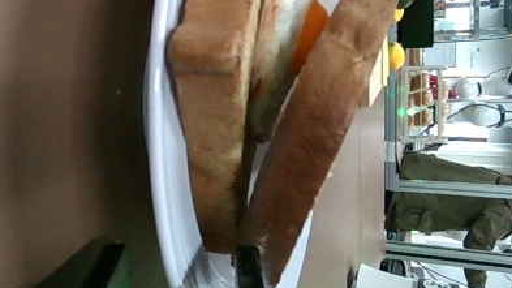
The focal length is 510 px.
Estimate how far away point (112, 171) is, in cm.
17.1
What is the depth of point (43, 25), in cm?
13.9
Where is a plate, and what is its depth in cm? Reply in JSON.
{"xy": [201, 276], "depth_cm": 16.4}
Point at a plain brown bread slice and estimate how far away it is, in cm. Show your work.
Position in the image: (322, 103)
Edge pixels: (290, 94), (351, 121)
Apparent size = sqrt((351 - 290)^2 + (121 - 94)^2) = 67 px
True size ≈ 1.9 cm
Depth = focal length * true size / apparent size = 510 * 1.9 / 67 = 14.5 cm
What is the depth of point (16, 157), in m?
0.130
